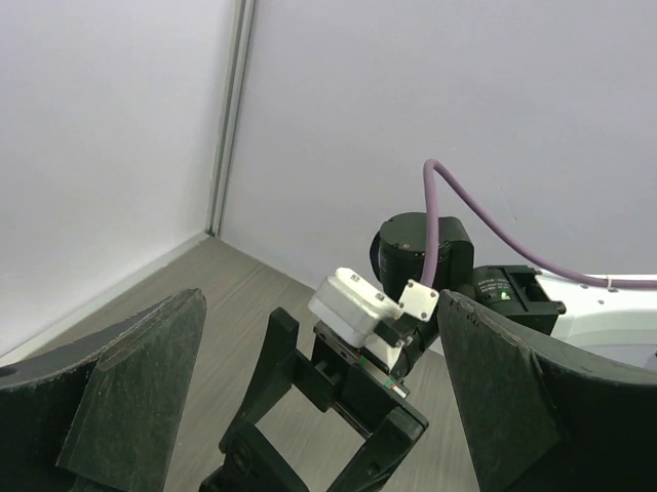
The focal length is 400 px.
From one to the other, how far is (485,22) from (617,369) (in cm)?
68.5

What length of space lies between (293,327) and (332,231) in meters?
0.597

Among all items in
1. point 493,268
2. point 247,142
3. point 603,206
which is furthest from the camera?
point 247,142

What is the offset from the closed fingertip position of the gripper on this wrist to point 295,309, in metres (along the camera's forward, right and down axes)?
(0.675, -0.067, 0.106)

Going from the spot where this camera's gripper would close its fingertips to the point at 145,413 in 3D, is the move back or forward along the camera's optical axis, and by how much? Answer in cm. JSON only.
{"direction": "back", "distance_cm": 5.0}

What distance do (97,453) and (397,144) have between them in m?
0.730

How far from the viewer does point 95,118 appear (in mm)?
571

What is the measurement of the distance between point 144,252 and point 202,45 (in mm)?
408

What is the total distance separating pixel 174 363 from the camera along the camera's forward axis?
0.118 meters

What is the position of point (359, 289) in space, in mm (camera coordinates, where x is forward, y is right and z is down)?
(239, 18, 24)

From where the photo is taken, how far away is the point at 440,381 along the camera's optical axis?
77.4cm

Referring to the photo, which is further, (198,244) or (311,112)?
(198,244)

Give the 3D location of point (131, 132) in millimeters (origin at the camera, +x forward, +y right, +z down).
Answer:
(643, -318, -186)

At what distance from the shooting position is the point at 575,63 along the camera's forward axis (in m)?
0.596

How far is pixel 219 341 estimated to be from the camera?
27.70 inches

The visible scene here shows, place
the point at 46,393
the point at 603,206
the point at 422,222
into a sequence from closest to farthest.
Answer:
the point at 46,393 < the point at 422,222 < the point at 603,206

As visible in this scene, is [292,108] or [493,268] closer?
[493,268]

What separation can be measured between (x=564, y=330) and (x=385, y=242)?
0.167 metres

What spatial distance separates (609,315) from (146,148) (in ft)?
2.265

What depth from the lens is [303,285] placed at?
0.893 m

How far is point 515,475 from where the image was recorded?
9.0cm

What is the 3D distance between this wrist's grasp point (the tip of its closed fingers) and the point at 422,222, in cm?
18.3

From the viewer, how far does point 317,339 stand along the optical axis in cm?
31.1

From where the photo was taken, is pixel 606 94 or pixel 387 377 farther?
pixel 606 94

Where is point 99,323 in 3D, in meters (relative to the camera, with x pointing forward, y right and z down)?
(0.662, -0.382, 0.125)

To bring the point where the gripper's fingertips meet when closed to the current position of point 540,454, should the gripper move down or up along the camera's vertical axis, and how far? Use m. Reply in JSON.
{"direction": "down", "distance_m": 0.023}

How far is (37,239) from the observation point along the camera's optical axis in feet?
1.863
